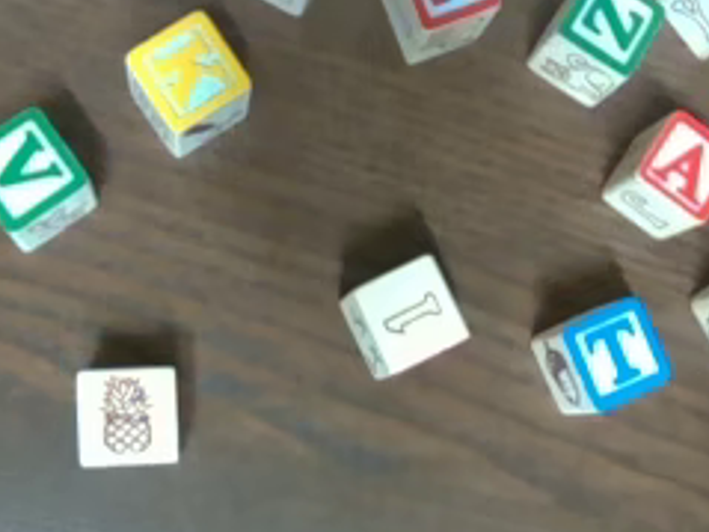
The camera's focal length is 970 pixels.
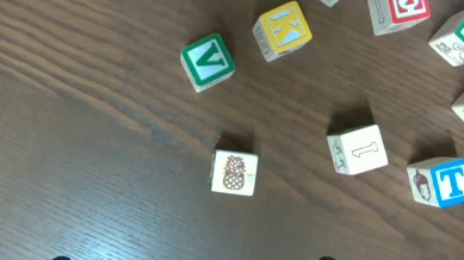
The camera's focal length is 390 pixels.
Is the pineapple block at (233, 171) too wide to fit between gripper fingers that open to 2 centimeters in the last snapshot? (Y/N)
Y

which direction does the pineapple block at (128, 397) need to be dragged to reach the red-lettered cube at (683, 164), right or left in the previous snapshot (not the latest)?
right

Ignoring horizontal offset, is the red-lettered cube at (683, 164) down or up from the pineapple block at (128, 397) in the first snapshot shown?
up

